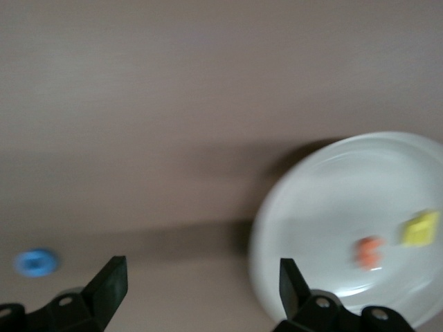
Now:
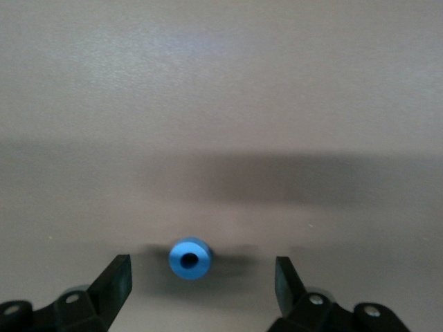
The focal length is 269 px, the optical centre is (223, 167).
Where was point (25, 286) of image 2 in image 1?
out of view
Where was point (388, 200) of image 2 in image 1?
[163, 208]
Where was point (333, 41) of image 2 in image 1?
[103, 108]
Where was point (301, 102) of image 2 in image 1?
[90, 150]
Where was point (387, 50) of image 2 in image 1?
[140, 111]
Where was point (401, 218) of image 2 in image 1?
[174, 220]
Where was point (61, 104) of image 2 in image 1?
out of view
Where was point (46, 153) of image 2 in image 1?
out of view
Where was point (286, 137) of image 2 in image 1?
[85, 173]
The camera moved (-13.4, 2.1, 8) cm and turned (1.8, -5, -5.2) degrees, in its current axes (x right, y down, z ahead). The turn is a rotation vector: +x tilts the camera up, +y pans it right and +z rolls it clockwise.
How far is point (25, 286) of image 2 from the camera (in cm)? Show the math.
Same point in image 1: out of view, so can't triangulate
Depth ≈ 17.8 cm
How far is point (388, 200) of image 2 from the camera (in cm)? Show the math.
Same point in image 1: (163, 208)
Lens distortion: small
Without the rotation = (163, 208) rotated by (-1.8, 5, 5.2) degrees = (183, 211)
Shift in x = 183 - 388 = -205 px
Pixels from centre = 183 - 223 = -40 px
Depth = (focal length × move right - pixels from centre × move ahead) / shift = (269 × (-13.4) - (-40) × 8) / (-205) = (-3604.6 - (-320)) / (-205) = -3284.6 / (-205) = 16.0 cm
